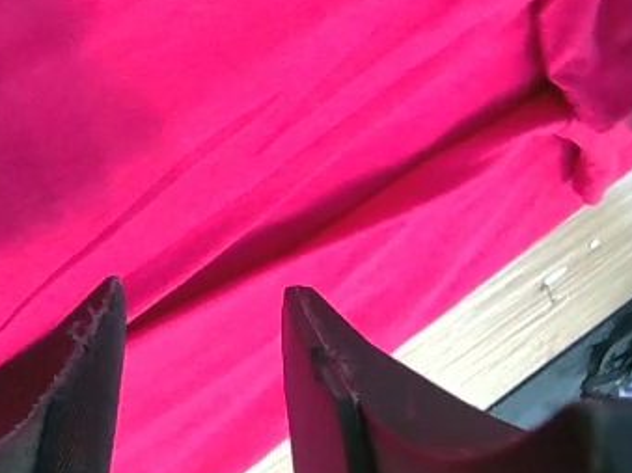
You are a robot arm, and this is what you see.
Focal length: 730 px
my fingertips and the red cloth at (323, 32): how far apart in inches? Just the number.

2.7

